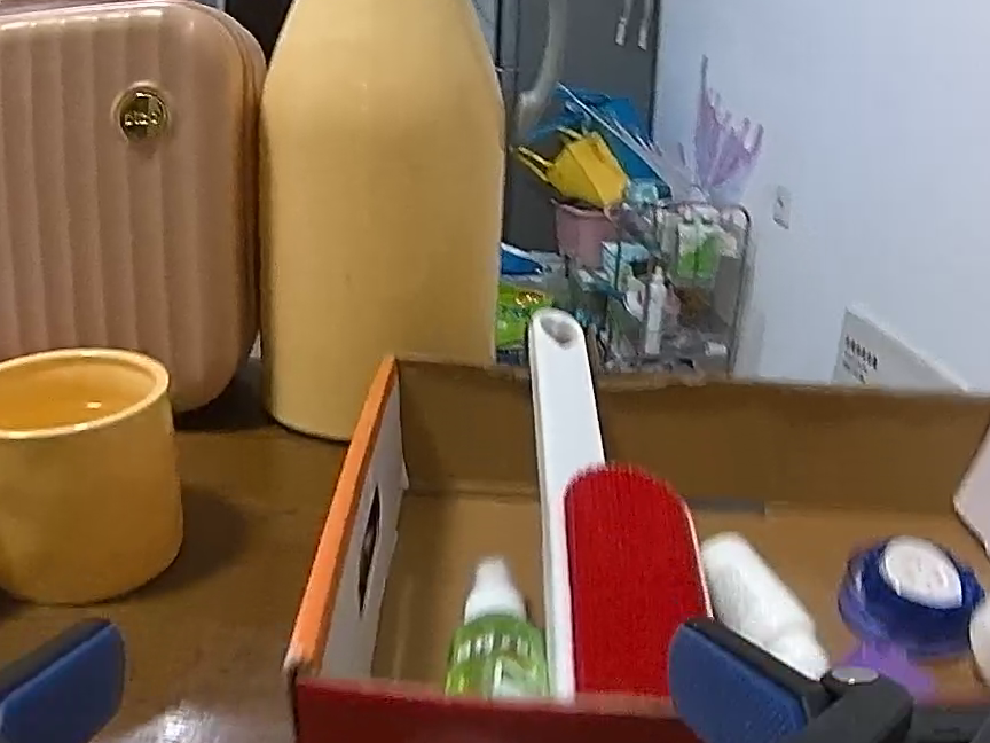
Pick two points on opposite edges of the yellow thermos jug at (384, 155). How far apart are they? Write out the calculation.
Real size ≈ 13.3 cm
Edge pixels: (262, 143), (503, 168)
Apparent size = √((503 - 262)² + (168 - 143)²) = 242 px
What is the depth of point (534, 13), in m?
2.736
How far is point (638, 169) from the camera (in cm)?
237.6
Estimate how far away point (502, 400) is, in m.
0.398
